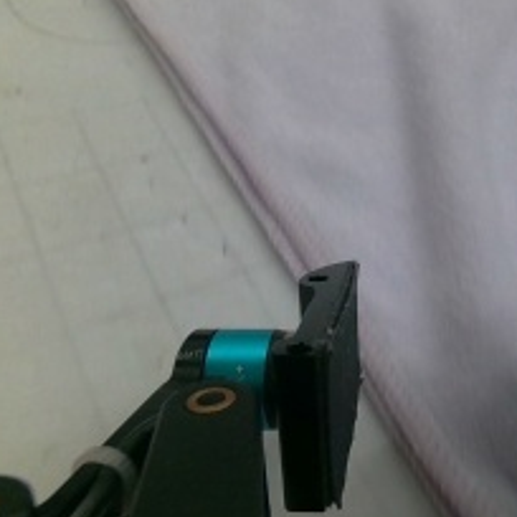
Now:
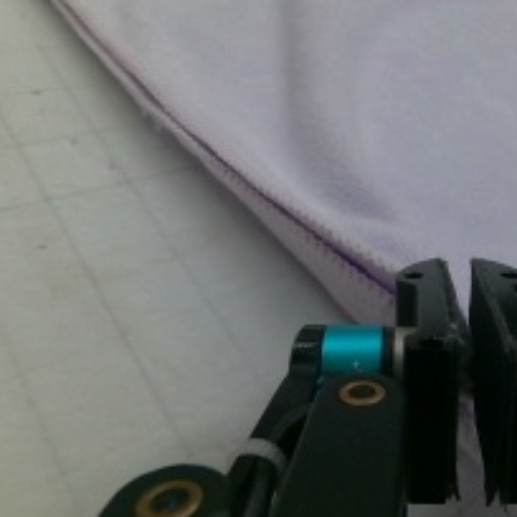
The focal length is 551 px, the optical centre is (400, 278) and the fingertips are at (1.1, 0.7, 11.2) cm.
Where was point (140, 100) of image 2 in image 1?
[232, 173]
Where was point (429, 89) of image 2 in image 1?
out of view
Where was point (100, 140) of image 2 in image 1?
[210, 217]
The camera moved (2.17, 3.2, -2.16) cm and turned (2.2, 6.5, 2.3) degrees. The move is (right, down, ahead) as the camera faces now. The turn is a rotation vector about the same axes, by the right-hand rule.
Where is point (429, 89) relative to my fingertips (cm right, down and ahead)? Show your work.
In image 1: out of view, so can't triangulate
Depth by eye ≈ 23.2 cm
Right of the camera = (x - centre x) * depth / focal length = (429 - 400) * 23.2 / 551 = 1.2 cm
Down from the camera = (y - centre y) * depth / focal length = (89 - 278) * 23.2 / 551 = -8.0 cm
Offset = (right, down, depth) - fingertips = (1.2, -8.0, 23.2) - (1.1, 0.7, 11.2) = (0.1, -8.7, 12.0) cm
Between the fingers? no
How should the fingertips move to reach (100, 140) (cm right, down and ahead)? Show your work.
In image 1: (210, 217)
Lens distortion: small
Without the rotation = (210, 217) rotated by (-2.2, -6.5, -2.3) degrees = (136, 245)
Parallax in y = 245 - 140 = 105 px
Pixels from centre = 245 - 278 = -33 px
Depth = (focal length * move down - pixels from centre * move ahead) / parallax = (551 * 3.2 - (-33) * (-2.16)) / 105 = (1763.2 - 71.28) / 105 = 1691.92 / 105 = 16.1 cm
Right of the camera ≈ -8.9 cm
Down from the camera ≈ -4.1 cm
Offset = (right, down, depth) - fingertips = (-8.9, -4.1, 16.1) - (1.1, 0.7, 11.2) = (-10.0, -4.8, 4.9) cm
Between the fingers? no
